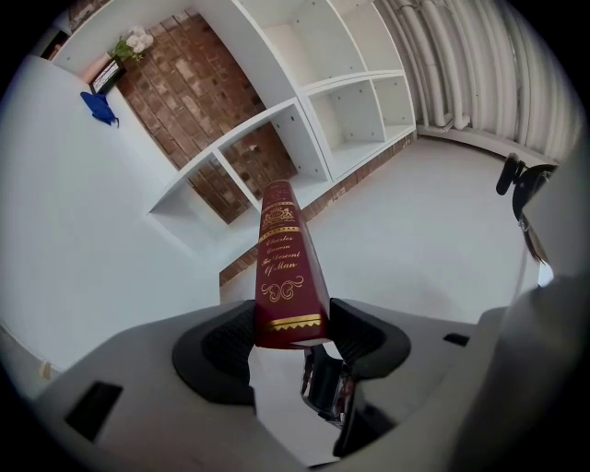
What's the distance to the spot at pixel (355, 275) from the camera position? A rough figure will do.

Depth: 21 inches.

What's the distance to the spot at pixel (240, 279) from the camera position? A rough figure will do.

Depth: 31 inches.

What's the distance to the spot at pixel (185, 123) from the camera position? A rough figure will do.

Depth: 14 inches.

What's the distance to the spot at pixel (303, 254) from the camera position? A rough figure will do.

Depth: 4 inches.

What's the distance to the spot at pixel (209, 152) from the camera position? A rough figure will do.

Depth: 10 inches.

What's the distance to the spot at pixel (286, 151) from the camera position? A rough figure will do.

Depth: 23 inches.

